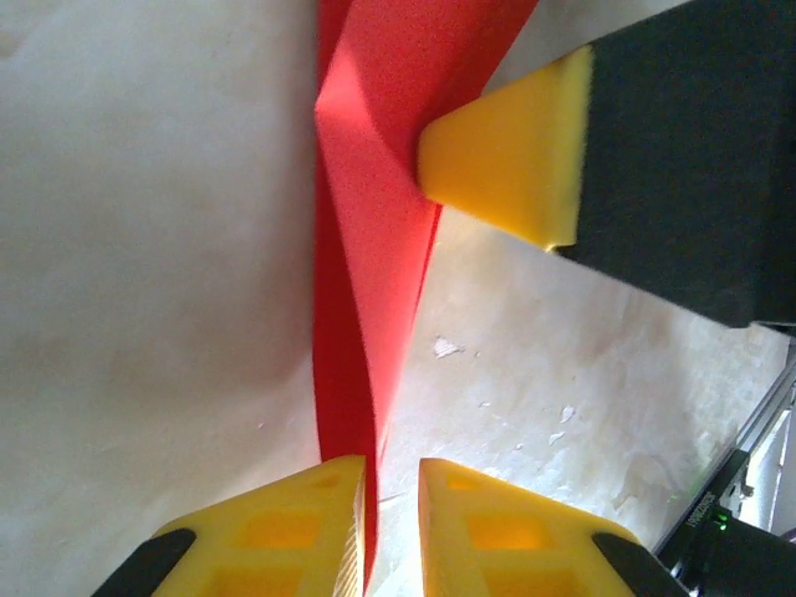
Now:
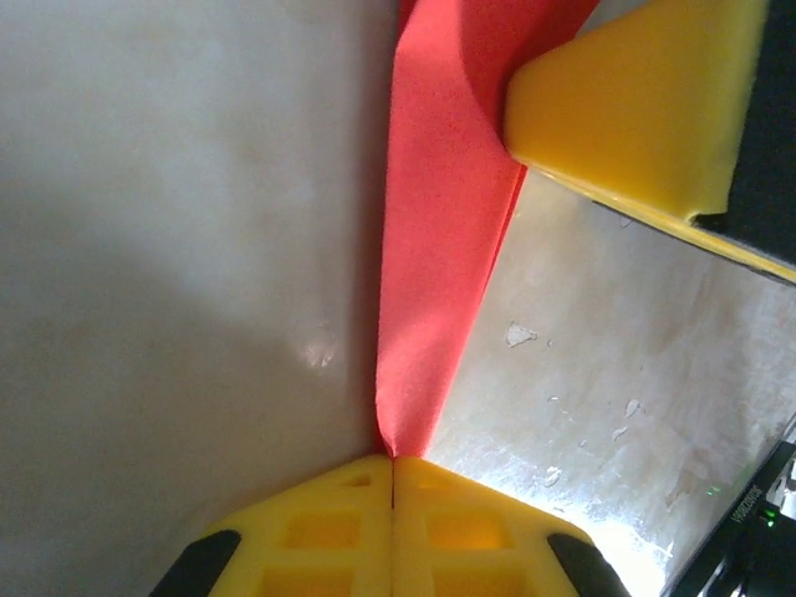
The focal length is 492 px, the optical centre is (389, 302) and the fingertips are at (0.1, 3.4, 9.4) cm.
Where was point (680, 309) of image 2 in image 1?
[609, 324]
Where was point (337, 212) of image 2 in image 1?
[271, 246]
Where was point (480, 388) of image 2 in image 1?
[411, 394]
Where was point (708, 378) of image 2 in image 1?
[645, 388]
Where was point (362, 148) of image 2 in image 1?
[291, 194]
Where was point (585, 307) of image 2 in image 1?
[510, 323]
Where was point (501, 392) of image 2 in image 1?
[433, 398]
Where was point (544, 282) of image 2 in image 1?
[467, 301]
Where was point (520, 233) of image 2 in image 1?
[442, 259]
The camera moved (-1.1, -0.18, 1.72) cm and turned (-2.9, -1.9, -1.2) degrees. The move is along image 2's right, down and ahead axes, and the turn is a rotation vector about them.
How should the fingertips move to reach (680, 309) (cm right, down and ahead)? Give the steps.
Match in image 1: (609, 324)
Lens distortion: small
With the camera's turn undone = (609, 324) rotated by (2.9, 1.9, 1.2) degrees = (628, 304)
Disparity in x = 628 - 680 = -52 px
Pixels from centre = 628 - 389 = 239 px
Depth = (focal length * move right - pixels from centre * move ahead) / disparity = (492 * (-1.1) - 239 * 1.72) / (-52) = (-541.2 - 411.08) / (-52) = -952.28 / (-52) = 18.3 cm
Right of the camera ≈ 11.0 cm
Down from the camera ≈ 0.2 cm
From the fingertips = (right, down, depth) - fingertips = (11.0, 0.2, 18.3) - (0.1, 3.4, 9.4) = (10.9, -3.2, 8.9) cm
If I closed now, would that point be between the fingertips? no
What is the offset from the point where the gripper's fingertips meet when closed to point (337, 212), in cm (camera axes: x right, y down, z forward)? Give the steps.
Match in image 1: (271, 246)
Lens distortion: small
With the camera's turn undone = (271, 246) rotated by (2.9, 1.9, 1.2) degrees = (289, 219)
Disparity in x = 289 - 337 = -48 px
Pixels from centre = 289 - 389 = -100 px
Depth = (focal length * move right - pixels from centre * move ahead) / disparity = (492 * (-1.1) - (-100) * 1.72) / (-48) = (-541.2 - (-172)) / (-48) = -369.2 / (-48) = 7.7 cm
Right of the camera = (x - centre x) * depth / focal length = (337 - 389) * 7.7 / 492 = -0.8 cm
Down from the camera = (y - centre y) * depth / focal length = (212 - 302) * 7.7 / 492 = -1.4 cm
From the fingertips = (right, down, depth) - fingertips = (-0.8, -1.4, 7.7) - (0.1, 3.4, 9.4) = (-0.9, -4.8, -1.7) cm
If I closed now, would that point be between the fingertips? no
